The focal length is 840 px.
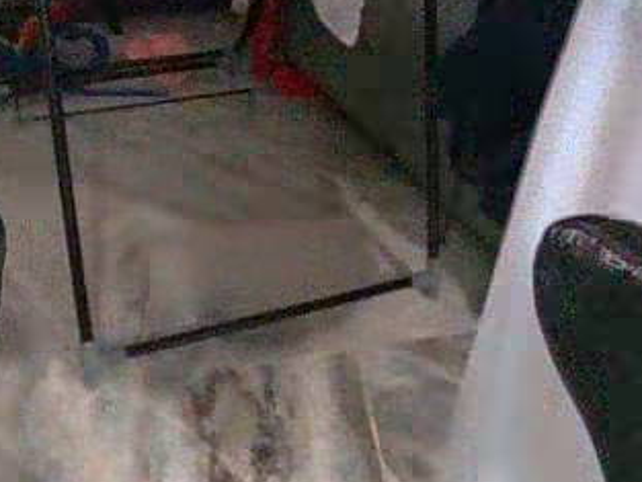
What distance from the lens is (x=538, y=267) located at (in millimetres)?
108

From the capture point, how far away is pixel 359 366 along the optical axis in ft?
3.96

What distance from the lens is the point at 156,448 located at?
1033 millimetres

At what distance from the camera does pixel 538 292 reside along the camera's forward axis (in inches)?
4.28

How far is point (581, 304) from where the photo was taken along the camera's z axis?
0.319 ft

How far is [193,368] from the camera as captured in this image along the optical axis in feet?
3.77

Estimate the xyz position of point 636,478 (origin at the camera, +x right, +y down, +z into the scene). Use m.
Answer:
(0.031, 0.023, 0.089)

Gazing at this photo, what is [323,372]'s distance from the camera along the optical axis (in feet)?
3.89

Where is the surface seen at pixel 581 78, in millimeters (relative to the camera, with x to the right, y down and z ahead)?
(118, -75, 396)

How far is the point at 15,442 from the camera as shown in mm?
1002

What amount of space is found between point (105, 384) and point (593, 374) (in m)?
1.06

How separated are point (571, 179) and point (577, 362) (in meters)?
0.32

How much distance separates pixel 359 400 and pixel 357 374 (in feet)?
0.16

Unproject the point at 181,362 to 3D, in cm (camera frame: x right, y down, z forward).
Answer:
(-19.3, 16.6, 115.2)

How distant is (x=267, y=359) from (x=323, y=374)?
0.08 metres

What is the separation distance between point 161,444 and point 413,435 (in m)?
0.33

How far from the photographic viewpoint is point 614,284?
0.09 m
